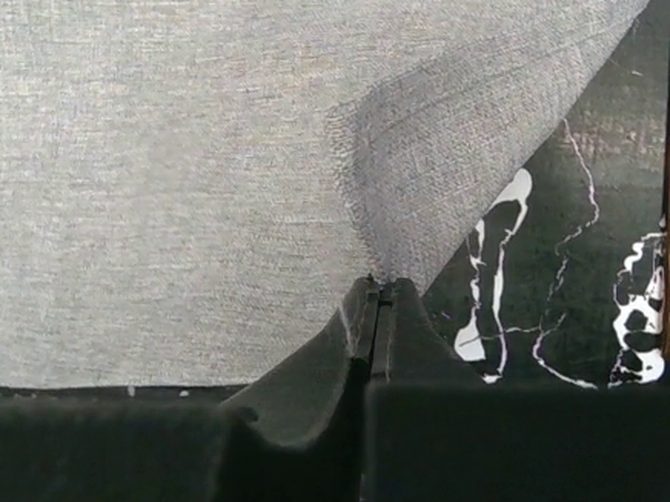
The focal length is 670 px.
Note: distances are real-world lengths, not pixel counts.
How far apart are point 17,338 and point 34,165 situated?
0.088m

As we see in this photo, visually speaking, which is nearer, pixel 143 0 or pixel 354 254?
pixel 143 0

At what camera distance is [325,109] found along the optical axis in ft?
0.875

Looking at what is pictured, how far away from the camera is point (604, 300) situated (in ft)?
0.906

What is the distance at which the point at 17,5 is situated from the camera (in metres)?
0.273

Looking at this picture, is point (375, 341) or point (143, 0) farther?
point (143, 0)

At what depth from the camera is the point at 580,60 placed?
0.765ft

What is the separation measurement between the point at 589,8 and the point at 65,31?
8.00 inches

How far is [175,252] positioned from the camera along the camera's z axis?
0.304 metres

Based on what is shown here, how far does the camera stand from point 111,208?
0.301m

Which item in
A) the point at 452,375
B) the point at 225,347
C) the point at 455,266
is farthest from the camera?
the point at 225,347

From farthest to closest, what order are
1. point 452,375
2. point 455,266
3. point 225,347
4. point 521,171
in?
point 225,347 → point 455,266 → point 521,171 → point 452,375

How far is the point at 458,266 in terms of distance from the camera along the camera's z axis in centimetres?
28.4

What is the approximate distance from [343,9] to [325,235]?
94mm

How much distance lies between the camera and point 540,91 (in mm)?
239

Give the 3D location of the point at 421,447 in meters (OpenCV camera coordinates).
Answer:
(0.004, 0.010, 0.033)

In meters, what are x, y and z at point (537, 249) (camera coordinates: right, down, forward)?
(0.085, -0.001, 0.274)

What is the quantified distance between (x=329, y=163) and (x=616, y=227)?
0.399ft

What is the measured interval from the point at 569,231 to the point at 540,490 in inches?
9.97

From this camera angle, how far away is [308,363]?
0.318ft

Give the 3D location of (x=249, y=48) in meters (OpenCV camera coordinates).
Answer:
(-0.033, -0.079, 0.262)

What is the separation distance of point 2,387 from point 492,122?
0.267 meters

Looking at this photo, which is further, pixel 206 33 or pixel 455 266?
pixel 455 266
